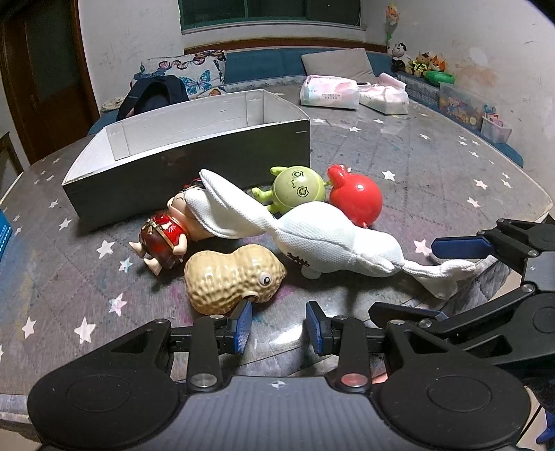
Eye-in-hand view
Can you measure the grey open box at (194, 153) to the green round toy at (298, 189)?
4.3 in
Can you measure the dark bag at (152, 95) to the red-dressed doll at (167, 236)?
52.6 in
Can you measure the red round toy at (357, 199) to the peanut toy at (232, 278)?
4.8 in
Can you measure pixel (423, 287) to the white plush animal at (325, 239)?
3.9 in
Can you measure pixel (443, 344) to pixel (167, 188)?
10.4 in
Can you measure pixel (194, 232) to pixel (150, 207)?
3.8 in
